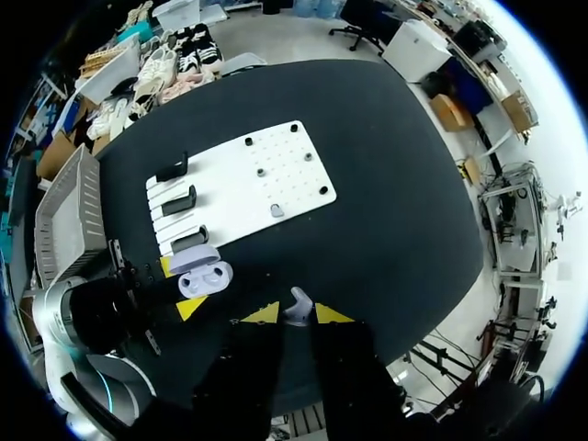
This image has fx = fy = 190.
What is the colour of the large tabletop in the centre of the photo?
The tabletop is a dark grey, close to black.
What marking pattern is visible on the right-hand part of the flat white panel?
A grid of small dots or holes.
Estimate how far from the lens the white board at column 275, row 155 is.
Somewhere near 29.3 centimeters.
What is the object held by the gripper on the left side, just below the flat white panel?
It is an open earbud case.
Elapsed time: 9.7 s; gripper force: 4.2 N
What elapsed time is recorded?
9.7 s
